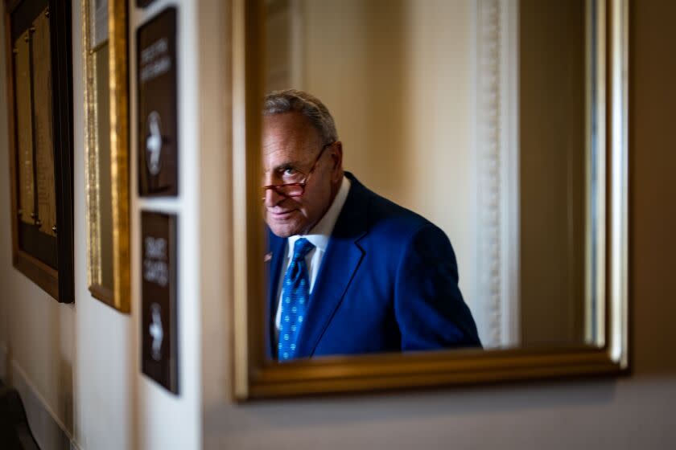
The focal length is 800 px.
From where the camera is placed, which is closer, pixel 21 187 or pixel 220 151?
pixel 220 151

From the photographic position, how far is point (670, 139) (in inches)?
65.2

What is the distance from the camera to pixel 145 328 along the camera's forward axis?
1561 mm

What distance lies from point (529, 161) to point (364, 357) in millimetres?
538

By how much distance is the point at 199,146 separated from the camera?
4.46 feet

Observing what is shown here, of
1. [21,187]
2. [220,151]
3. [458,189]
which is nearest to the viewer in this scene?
[220,151]

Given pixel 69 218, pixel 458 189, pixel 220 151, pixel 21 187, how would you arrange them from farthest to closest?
pixel 21 187 → pixel 69 218 → pixel 458 189 → pixel 220 151

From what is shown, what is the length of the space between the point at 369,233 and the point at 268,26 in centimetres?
45

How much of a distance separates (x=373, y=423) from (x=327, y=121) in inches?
23.1

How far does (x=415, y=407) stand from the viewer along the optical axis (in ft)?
4.99

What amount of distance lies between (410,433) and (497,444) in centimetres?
19

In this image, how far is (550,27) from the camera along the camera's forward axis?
162 centimetres

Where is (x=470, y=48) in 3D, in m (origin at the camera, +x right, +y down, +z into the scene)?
(0.27, -0.36, 1.64)

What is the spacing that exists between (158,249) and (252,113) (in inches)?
12.5

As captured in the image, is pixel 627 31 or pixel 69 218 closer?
pixel 627 31

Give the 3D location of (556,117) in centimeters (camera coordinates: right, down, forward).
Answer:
(44, -22, 163)

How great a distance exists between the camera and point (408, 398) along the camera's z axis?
4.98 ft

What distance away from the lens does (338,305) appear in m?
1.54

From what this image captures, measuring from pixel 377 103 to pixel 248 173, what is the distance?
1.19ft

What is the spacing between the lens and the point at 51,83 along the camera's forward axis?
2.23 metres

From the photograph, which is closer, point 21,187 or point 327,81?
point 327,81

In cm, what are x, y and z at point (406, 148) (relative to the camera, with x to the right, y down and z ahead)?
(14, -15, 161)

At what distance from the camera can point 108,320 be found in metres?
1.88
